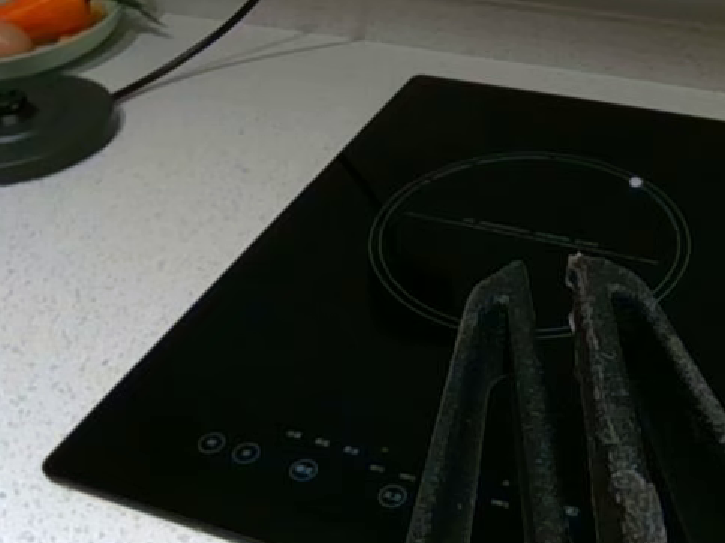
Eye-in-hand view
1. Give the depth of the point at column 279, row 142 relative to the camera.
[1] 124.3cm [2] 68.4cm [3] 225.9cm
2
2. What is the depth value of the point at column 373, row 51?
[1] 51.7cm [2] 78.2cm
2
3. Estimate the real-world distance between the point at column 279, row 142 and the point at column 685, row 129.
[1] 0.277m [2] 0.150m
1
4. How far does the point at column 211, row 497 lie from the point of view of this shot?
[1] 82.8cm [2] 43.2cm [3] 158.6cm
2
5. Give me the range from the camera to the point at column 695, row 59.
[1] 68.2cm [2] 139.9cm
1
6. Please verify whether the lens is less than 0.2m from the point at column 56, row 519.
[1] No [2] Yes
1
